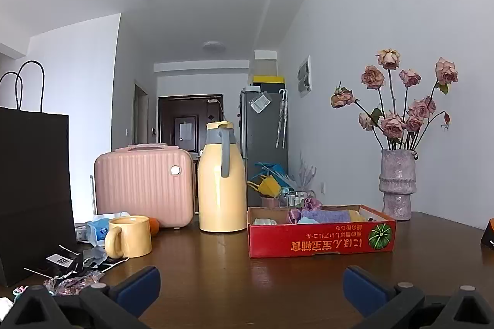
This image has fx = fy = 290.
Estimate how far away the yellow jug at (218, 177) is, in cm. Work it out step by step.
Actual size ~ 13.4 cm
Edge pixels: (197, 178), (245, 176)
Apparent size = sqrt((245 - 197)**2 + (178 - 176)**2) = 48 px
Distance from the camera = focal length * actual size / apparent size = 290 * 13.4 / 48 = 81.0 cm
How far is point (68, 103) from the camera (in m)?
2.603
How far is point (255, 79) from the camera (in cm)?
347.6
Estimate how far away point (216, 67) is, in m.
4.537
